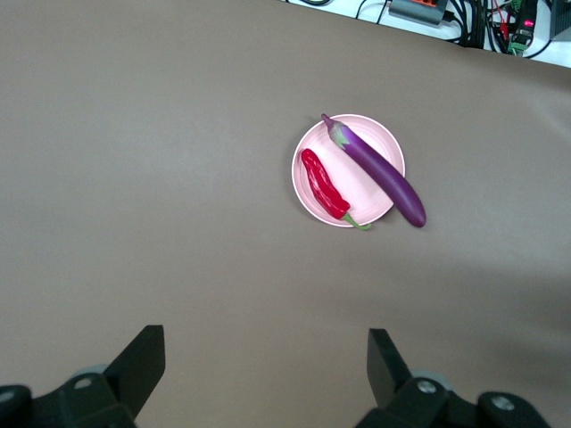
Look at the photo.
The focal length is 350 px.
Tell me the distance from the viewpoint to the eggplant near (378, 171).

~596 mm

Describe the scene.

A pink plate holding a red chili pepper and a purple eggplant sits on a plain grayish-brown surface. Two black gripper fingers show at the bottom edge, and some cables and electronics are visible at the top right.

Say the depth of the chili pepper near (325, 184).

~612 mm

i need the depth for pixel (371, 212)

~630 mm

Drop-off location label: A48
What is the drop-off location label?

The drop-off location label is A48.

How far is the pink plate near (308, 192) from where the picture was taken?

~632 mm

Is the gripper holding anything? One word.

No

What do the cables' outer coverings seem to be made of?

They seem to be made of plastic or rubber.

